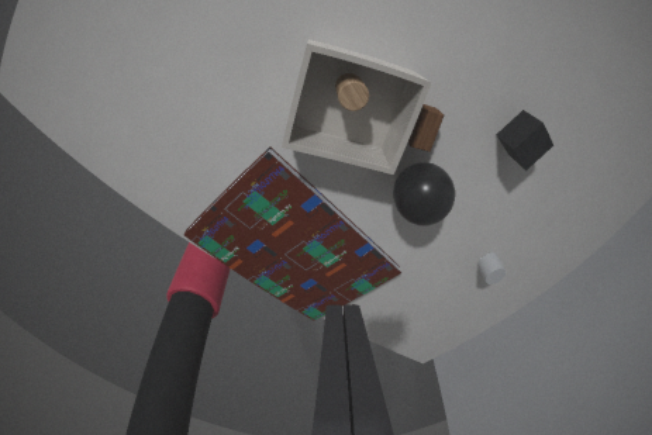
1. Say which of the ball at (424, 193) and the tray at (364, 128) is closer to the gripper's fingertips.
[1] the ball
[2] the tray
[1]
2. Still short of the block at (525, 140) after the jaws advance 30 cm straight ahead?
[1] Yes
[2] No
[2]
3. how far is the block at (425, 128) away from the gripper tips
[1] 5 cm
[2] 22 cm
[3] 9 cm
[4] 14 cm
[2]
